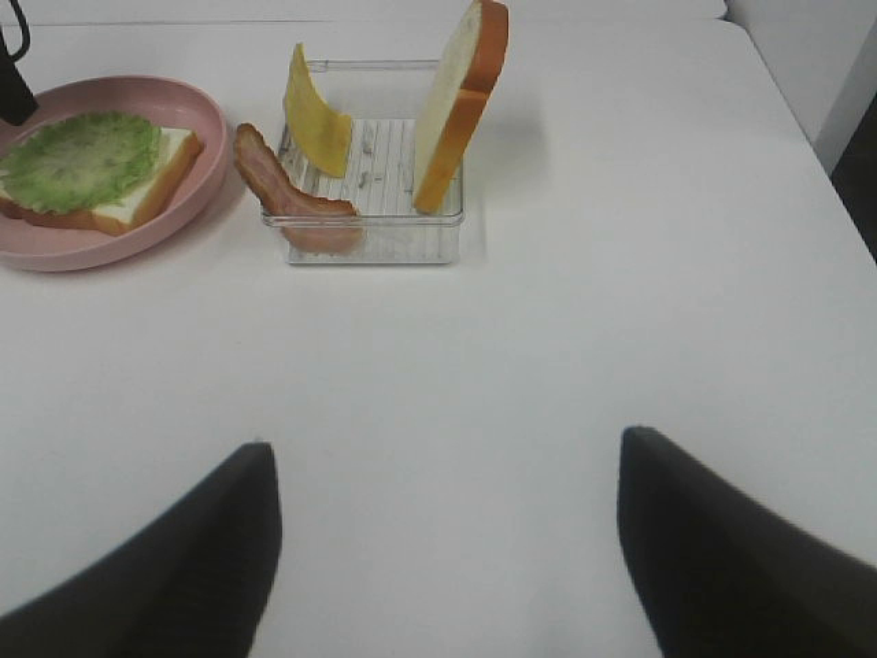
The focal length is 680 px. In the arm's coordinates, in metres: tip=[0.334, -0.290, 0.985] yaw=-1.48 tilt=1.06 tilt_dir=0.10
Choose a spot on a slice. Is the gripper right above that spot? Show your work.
Slice: at (473, 55)
Where the gripper would land: below the image
Offset right in the image ~ 0.026 m
Offset up in the image ~ 0.317 m
Image right, in the arm's axes = (cos(yaw), sin(yaw)) = (cos(-1.48), sin(-1.48)) = (0.091, -0.996)
Image up, in the arm's axes = (-sin(yaw), cos(yaw)) = (0.996, 0.091)
Move = offset right * image right + offset up * image up = 0.026 * (0.091, -0.996) + 0.317 * (0.996, 0.091) = (0.318, 0.003) m
New position = tip + move = (0.334, -0.290) + (0.318, 0.003) = (0.652, -0.287) m
Length of the move = sqrt(0.318**2 + 0.003**2) = 0.318 m
Lined up (within 0.02 m)? 0.318 >= 0.02, so no
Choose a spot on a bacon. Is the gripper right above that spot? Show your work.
Bacon: at (256, 163)
Where the gripper would land: below the image
Offset right in the image ~ -0.109 m
Offset up in the image ~ 0.292 m
Image right, in the arm's axes = (cos(yaw), sin(yaw)) = (cos(-1.48), sin(-1.48)) = (0.091, -0.996)
Image up, in the arm's axes = (-sin(yaw), cos(yaw)) = (0.996, 0.091)
Move = offset right * image right + offset up * image up = -0.109 * (0.091, -0.996) + 0.292 * (0.996, 0.091) = (0.281, 0.135) m
New position = tip + move = (0.334, -0.290) + (0.281, 0.135) = (0.615, -0.155) m
Length of the move = sqrt(0.281**2 + 0.135**2) = 0.312 m
Lined up (within 0.02 m)? 0.312 >= 0.02, so no
